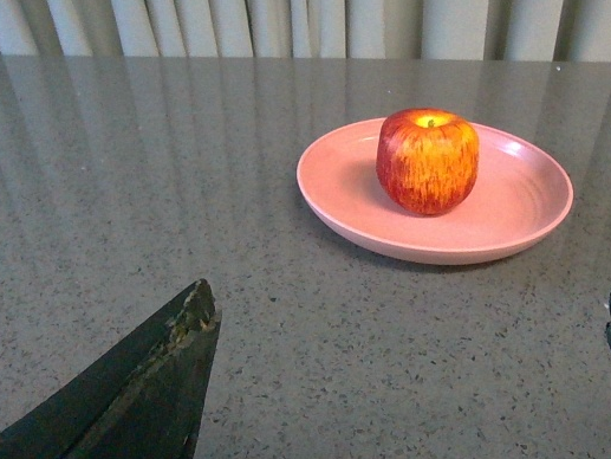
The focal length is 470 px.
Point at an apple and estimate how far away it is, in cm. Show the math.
Pixel: (429, 162)
Opposite edges: (422, 214), (432, 109)
Size in pixels = sqrt((432 - 422)^2 + (214 - 109)^2) = 105 px
True size ≈ 7.2 cm
Depth = focal length * true size / size in pixels = 470 * 7.2 / 105 = 32.2 cm
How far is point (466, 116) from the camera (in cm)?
52.4
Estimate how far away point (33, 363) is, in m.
0.226
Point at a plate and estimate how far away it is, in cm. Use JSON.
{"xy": [515, 219], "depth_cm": 32.9}
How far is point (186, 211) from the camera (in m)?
0.344
